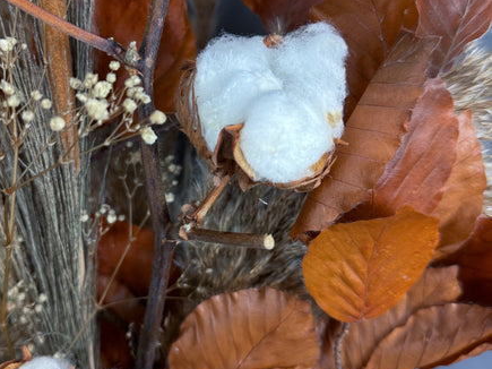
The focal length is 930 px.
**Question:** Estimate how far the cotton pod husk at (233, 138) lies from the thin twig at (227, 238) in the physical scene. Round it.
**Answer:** Approximately 3 cm.

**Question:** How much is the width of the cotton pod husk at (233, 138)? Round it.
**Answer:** I'd estimate 5 cm.

